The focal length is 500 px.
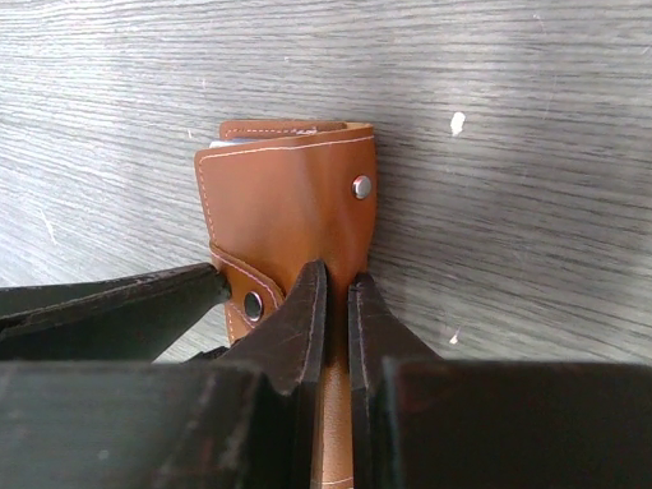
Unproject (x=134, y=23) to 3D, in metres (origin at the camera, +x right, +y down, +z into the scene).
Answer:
(-0.078, -0.090, 0.201)

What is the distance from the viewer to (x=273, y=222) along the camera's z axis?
0.150 meters

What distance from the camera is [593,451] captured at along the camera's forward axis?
3.0 centimetres

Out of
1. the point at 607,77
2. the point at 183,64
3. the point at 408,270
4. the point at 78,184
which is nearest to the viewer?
the point at 607,77

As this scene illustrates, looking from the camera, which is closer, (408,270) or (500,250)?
(500,250)

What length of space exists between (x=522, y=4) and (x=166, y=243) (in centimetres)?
17.8

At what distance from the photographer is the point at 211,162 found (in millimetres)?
168

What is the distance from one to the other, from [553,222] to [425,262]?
0.038 meters

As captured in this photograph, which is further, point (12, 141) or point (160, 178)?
point (12, 141)

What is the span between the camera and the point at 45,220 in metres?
0.315

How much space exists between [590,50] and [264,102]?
0.330 feet

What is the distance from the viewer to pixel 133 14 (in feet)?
0.656

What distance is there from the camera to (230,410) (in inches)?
1.63

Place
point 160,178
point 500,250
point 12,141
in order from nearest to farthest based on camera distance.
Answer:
point 500,250 → point 160,178 → point 12,141

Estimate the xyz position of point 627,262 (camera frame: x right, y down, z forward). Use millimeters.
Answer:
(67, 4, 108)

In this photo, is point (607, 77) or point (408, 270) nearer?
point (607, 77)

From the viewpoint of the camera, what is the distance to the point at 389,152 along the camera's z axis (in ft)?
0.461

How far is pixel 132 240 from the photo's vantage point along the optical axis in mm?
251

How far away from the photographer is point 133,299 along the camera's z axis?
0.150 meters

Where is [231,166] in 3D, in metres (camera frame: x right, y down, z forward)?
(-0.030, -0.025, 0.160)

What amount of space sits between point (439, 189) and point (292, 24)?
68 mm

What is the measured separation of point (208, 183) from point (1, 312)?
0.234 feet

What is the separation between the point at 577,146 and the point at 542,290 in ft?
0.120
